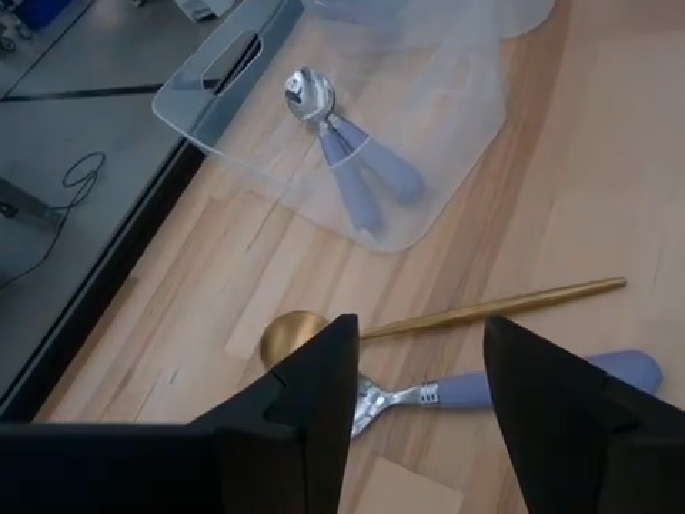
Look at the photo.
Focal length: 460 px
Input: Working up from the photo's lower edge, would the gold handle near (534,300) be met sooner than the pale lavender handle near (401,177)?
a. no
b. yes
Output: b
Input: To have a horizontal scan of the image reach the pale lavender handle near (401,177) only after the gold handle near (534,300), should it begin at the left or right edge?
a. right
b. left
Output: a
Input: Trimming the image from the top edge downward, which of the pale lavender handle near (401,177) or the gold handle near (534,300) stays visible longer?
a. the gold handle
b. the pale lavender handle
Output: a
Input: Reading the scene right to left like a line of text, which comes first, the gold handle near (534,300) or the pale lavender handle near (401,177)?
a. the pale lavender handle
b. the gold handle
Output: b
